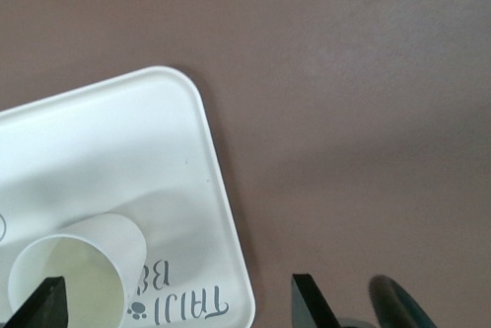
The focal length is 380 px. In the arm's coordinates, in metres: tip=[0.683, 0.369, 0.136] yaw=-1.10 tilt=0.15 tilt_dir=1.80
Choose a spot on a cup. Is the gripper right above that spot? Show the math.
Cup: pixel (97, 271)
Spot straight below the gripper: (213, 204)
Error right in the picture ≈ -0.094 m
Error up in the picture ≈ -0.054 m
Picture right, in the arm's axes = (cos(yaw), sin(yaw)) = (cos(-1.10), sin(-1.10)) = (0.454, -0.891)
Picture up, in the arm's axes = (-sin(yaw), cos(yaw)) = (0.891, 0.454)
Move = error right × picture right + error up × picture up = -0.094 × (0.454, -0.891) + (-0.054) × (0.891, 0.454) = (-0.091, 0.059) m
Target = tip + move = (0.683, 0.369) + (-0.091, 0.059) = (0.592, 0.428) m
Distance to move = √((-0.091)² + 0.059²) = 0.108 m
Lined up (within 0.02 m)? 0.108 ≥ 0.02, so no
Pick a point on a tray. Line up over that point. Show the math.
Tray: pixel (120, 144)
Spot straight below the gripper: (213, 204)
Error right in the picture ≈ -0.073 m
Error up in the picture ≈ 0.047 m
Picture right, in the arm's axes = (cos(yaw), sin(yaw)) = (cos(-1.10), sin(-1.10)) = (0.454, -0.891)
Picture up, in the arm's axes = (-sin(yaw), cos(yaw)) = (0.891, 0.454)
Move = error right × picture right + error up × picture up = -0.073 × (0.454, -0.891) + 0.047 × (0.891, 0.454) = (0.009, 0.086) m
Target = tip + move = (0.683, 0.369) + (0.009, 0.086) = (0.692, 0.455) m
Distance to move = √(0.009² + 0.086²) = 0.086 m
Lined up to begin with (within 0.02 m)? 0.086 ≥ 0.02, so no
